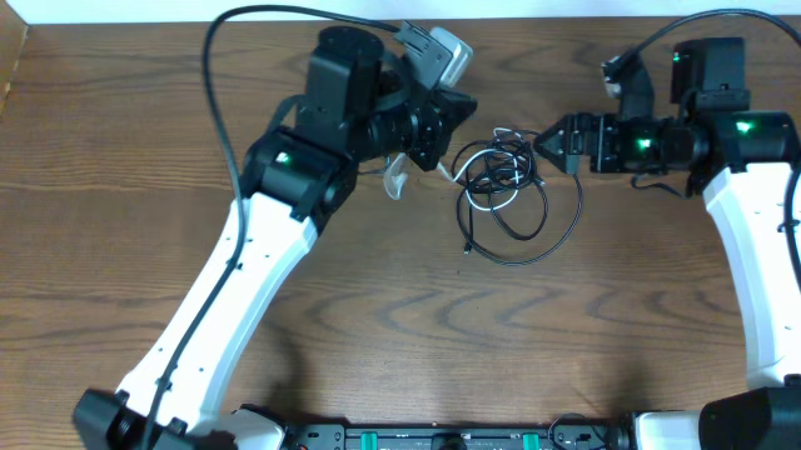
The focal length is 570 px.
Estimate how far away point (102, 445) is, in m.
0.414
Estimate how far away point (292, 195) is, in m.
0.453
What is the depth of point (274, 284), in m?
0.462
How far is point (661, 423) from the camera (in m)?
0.621
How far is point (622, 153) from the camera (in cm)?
62.4
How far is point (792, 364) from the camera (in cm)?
39.9
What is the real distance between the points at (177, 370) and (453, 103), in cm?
35.5
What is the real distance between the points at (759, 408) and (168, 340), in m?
0.423
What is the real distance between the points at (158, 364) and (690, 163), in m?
0.465
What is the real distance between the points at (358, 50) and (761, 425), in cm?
41.0
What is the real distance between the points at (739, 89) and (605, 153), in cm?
14.1
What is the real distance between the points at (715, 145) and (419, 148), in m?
0.265
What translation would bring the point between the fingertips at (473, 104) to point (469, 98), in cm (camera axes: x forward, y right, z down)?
-1.7, -0.6, -0.3
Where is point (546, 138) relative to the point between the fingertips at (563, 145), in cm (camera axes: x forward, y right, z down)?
-4.9, -3.5, -0.2
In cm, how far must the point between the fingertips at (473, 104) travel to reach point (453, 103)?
7.2
